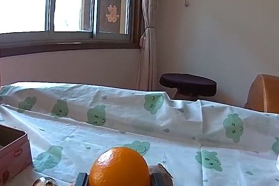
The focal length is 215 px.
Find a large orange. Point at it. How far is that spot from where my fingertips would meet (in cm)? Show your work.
Where the fingertips would meet: pixel (119, 182), depth ≈ 12.9 cm
Large orange: pixel (118, 180), depth ≈ 10.3 cm
Ahead = object depth - fingertip depth = 10.3 - 12.9 = -2.6 cm
Right of the fingertips ≈ -0.1 cm
Down from the fingertips ≈ -0.9 cm
Total distance = √(ahead² + right² + down²) = √((-2.6)² + (-0.1)² + (-0.9)²) = 2.8 cm
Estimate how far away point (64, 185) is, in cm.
26.1
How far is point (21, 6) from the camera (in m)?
1.237
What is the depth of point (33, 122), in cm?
42.9
